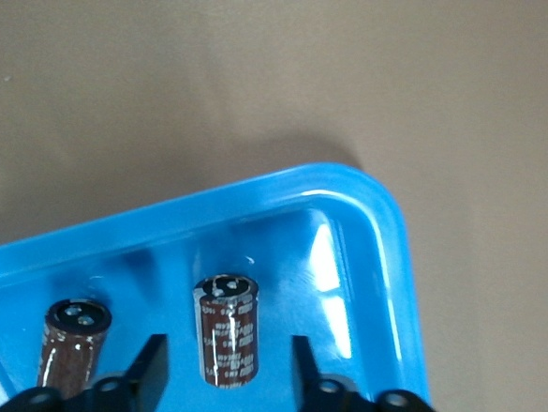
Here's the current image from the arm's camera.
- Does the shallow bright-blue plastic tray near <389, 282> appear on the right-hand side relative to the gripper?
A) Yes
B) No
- A
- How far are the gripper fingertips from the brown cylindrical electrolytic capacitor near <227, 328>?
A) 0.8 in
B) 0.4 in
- A
